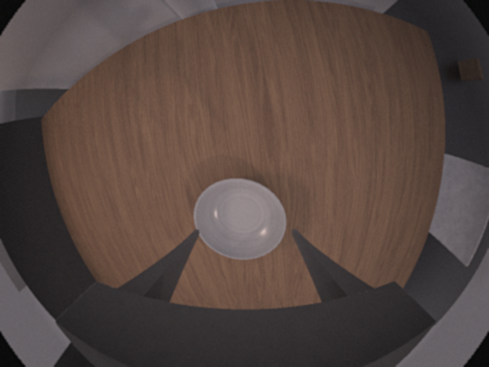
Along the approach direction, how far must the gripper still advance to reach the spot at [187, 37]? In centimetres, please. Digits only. 10.3
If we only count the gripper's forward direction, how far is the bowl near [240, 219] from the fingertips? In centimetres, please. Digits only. 13.9
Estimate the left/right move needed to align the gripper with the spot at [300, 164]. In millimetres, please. 86 to the right
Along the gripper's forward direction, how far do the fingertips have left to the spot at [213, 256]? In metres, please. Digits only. 0.164
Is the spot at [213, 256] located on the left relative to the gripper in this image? Yep
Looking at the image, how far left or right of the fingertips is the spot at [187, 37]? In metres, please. 0.099 to the left
